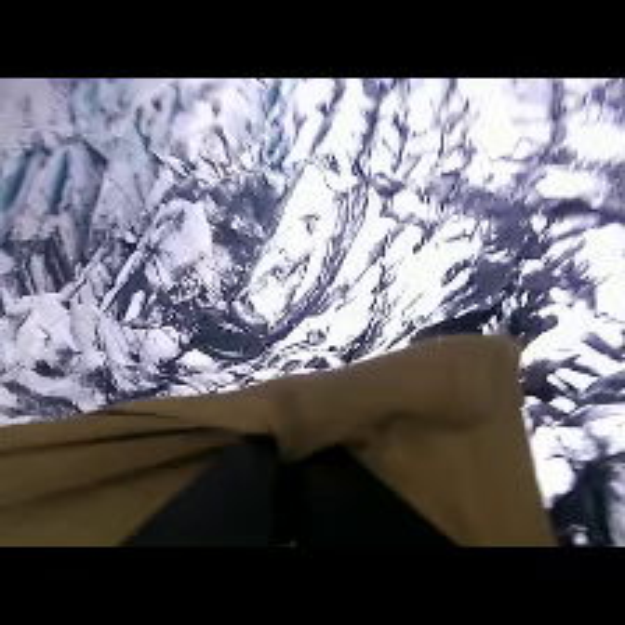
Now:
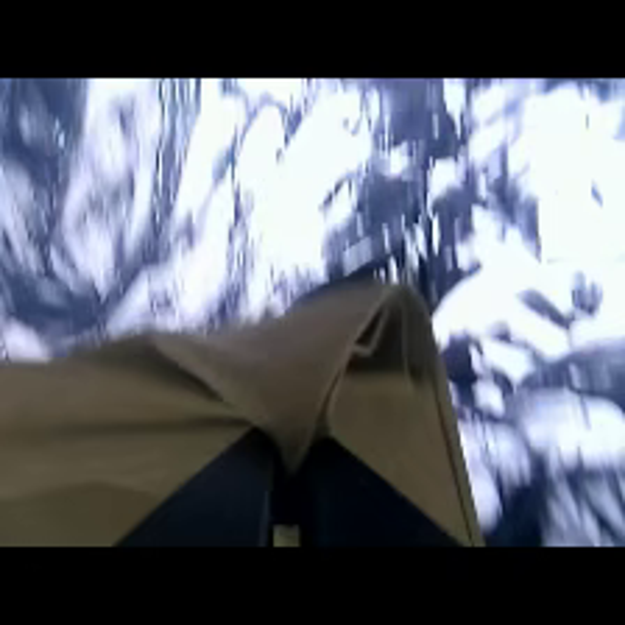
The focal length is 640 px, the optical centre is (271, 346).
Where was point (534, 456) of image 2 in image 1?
[593, 451]
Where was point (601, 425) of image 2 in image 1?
out of view
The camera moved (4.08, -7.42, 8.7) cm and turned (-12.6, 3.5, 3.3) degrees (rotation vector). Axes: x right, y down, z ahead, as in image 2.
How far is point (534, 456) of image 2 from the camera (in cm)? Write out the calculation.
Match in image 1: (593, 451)
Lens distortion: small
Without the rotation = (593, 451) rotated by (12.6, -3.5, -3.3) degrees = (544, 291)
Shift in y = 291 - 456 = -165 px
Pixels from centre = 291 - 346 = -55 px
Depth = (focal length * move down - pixels from centre * move ahead) / shift = (640 * (-7.42) - (-55) * 8.7) / (-165) = (-4748.8 - (-478.5)) / (-165) = -4270.3 / (-165) = 25.9 cm
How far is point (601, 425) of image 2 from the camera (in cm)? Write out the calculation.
Match in image 1: out of view, so can't triangulate
Depth by eye ≈ 24.8 cm
